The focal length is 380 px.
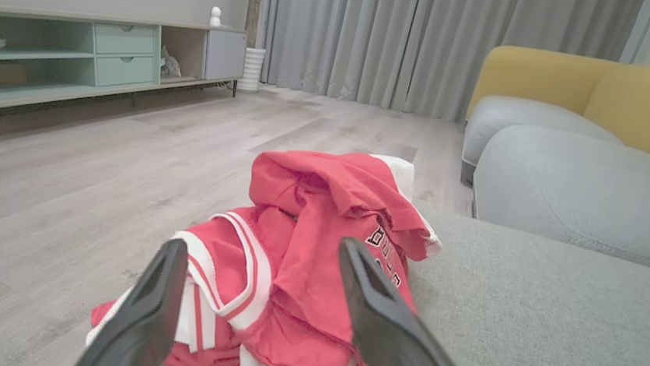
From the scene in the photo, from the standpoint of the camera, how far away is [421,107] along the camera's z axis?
384.1 centimetres

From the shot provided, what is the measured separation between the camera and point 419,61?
374.9 cm

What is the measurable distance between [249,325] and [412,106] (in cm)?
385.1

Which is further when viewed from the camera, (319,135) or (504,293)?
(319,135)

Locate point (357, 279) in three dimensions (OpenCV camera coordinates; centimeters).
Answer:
(0.8, 2.3, 9.0)

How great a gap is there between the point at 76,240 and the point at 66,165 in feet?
1.836

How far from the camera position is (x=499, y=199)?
41.47 inches

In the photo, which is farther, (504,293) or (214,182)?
(214,182)

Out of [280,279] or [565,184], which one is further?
[565,184]

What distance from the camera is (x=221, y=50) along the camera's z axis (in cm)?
271.5

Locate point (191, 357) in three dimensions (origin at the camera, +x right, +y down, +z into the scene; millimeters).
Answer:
(-77, 102, 203)

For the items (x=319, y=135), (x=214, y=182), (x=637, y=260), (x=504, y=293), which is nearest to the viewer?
(x=504, y=293)

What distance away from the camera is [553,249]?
461mm

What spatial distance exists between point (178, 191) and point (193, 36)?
1657mm

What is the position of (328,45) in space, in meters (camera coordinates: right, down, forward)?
(0.018, -1.340, 3.921)

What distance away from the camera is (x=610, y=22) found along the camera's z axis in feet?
10.891

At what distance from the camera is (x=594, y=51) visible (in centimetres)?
339.5

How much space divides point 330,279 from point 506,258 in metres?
0.253

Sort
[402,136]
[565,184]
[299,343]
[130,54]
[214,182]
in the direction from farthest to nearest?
[402,136], [130,54], [214,182], [565,184], [299,343]

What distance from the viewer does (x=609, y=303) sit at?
0.356 m

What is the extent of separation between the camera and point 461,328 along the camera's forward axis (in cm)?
28.8

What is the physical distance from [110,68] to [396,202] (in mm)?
1972

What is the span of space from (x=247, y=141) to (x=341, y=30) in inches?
89.93
